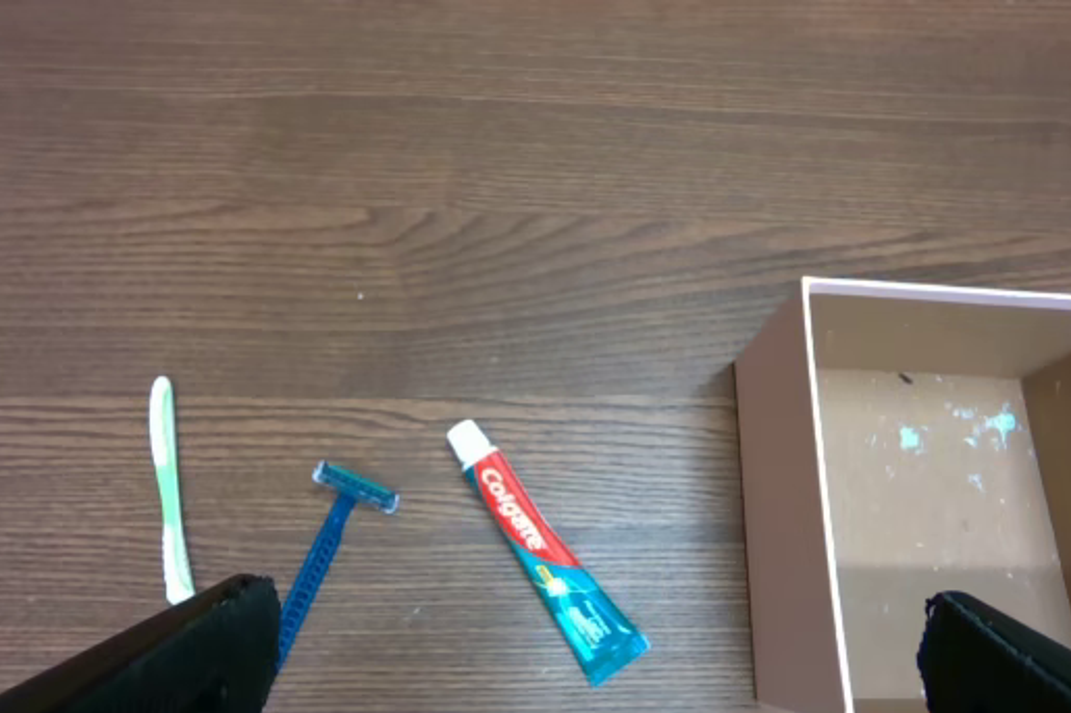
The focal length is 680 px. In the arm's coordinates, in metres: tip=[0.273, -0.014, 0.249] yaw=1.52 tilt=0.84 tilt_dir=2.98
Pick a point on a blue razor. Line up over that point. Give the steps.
Blue razor: at (356, 489)
Spot straight below the gripper: (530, 637)
Offset right in the image ≈ -0.087 m
Offset up in the image ≈ 0.067 m
Image right, in the arm's axes = (cos(yaw), sin(yaw)) = (cos(1.52), sin(1.52)) = (0.051, 0.999)
Image up, in the arm's axes = (-sin(yaw), cos(yaw)) = (-0.999, 0.051)
Move = offset right * image right + offset up * image up = -0.087 * (0.051, 0.999) + 0.067 * (-0.999, 0.051) = (-0.071, -0.083) m
Goal = tip + move = (0.273, -0.014) + (-0.071, -0.083) = (0.202, -0.097) m
Distance to move = sqrt((-0.071)^2 + (-0.083)^2) = 0.109 m
Lined up already (within 0.02 m)? 0.109 >= 0.02, so no
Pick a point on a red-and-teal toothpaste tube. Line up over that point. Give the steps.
Red-and-teal toothpaste tube: at (606, 641)
Spot straight below the gripper: (530, 637)
Offset right in the image ≈ 0.036 m
Offset up in the image ≈ -0.001 m
Image right, in the arm's axes = (cos(yaw), sin(yaw)) = (cos(1.52), sin(1.52)) = (0.051, 0.999)
Image up, in the arm's axes = (-sin(yaw), cos(yaw)) = (-0.999, 0.051)
Move = offset right * image right + offset up * image up = 0.036 * (0.051, 0.999) + (-0.001) * (-0.999, 0.051) = (0.003, 0.036) m
Goal = tip + move = (0.273, -0.014) + (0.003, 0.036) = (0.276, 0.022) m
Distance to move = sqrt(0.003^2 + 0.036^2) = 0.036 m
Lined up already (within 0.02 m)? 0.036 >= 0.02, so no
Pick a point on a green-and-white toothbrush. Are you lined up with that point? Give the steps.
Green-and-white toothbrush: at (163, 393)
Spot straight below the gripper: (530, 637)
Offset right in the image ≈ -0.194 m
Offset up in the image ≈ 0.115 m
Image right, in the arm's axes = (cos(yaw), sin(yaw)) = (cos(1.52), sin(1.52)) = (0.051, 0.999)
Image up, in the arm's axes = (-sin(yaw), cos(yaw)) = (-0.999, 0.051)
Move = offset right * image right + offset up * image up = -0.194 * (0.051, 0.999) + 0.115 * (-0.999, 0.051) = (-0.125, -0.188) m
Goal = tip + move = (0.273, -0.014) + (-0.125, -0.188) = (0.148, -0.202) m
Distance to move = sqrt((-0.125)^2 + (-0.188)^2) = 0.226 m
Lined up (within 0.02 m)? 0.226 >= 0.02, so no
